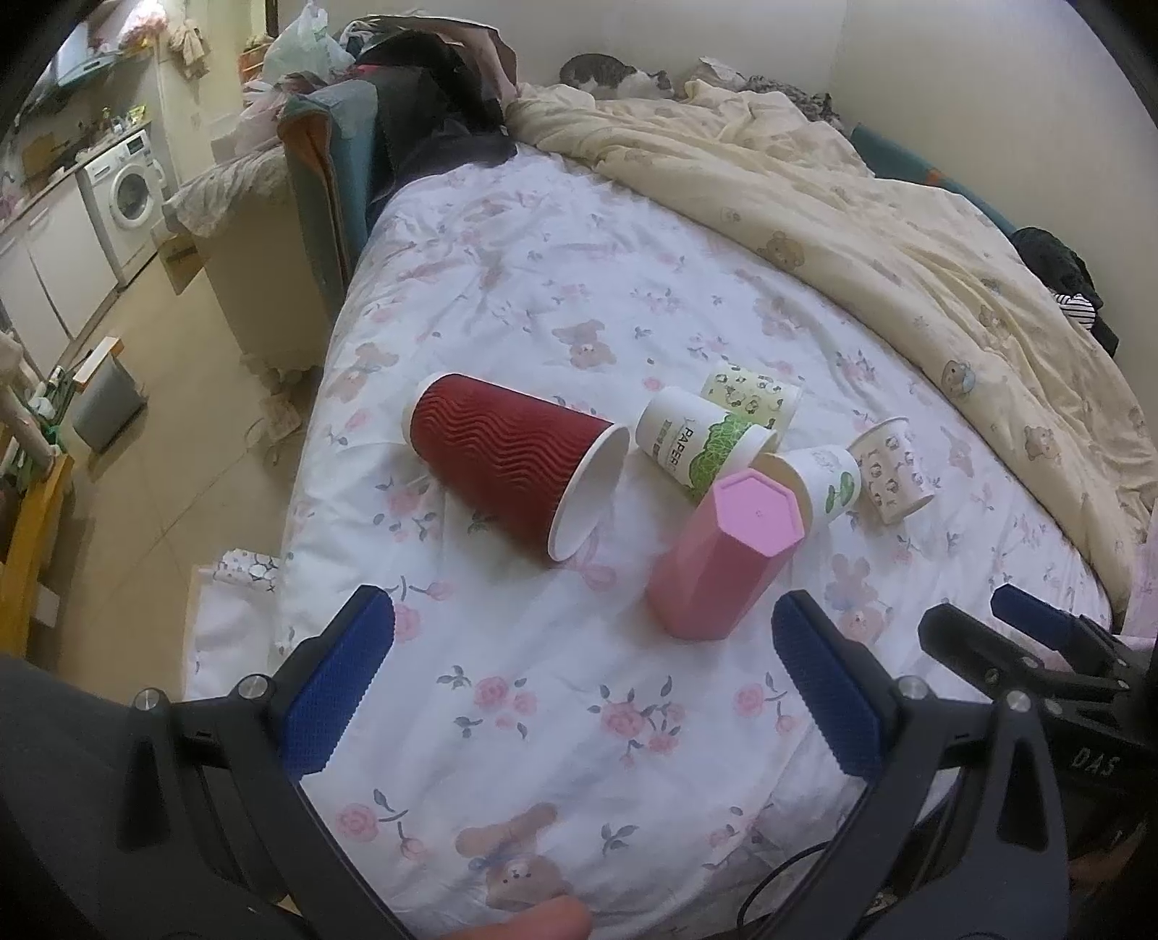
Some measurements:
**Question:** Going sideways from the right border of the picture to the red cup near (536, 465), would the path cross the pink hexagonal cup near (745, 530)'s horizontal position?
**Answer:** Yes

**Question:** If the image were rotated 90 degrees counterclockwise, would the pink hexagonal cup near (745, 530) be below or above the red cup near (536, 465)?
**Answer:** Above

**Question:** If you cropped rows off the top of the photo one at a time, which of the cat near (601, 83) or the pink hexagonal cup near (745, 530) would disappear first?
**Answer:** The cat

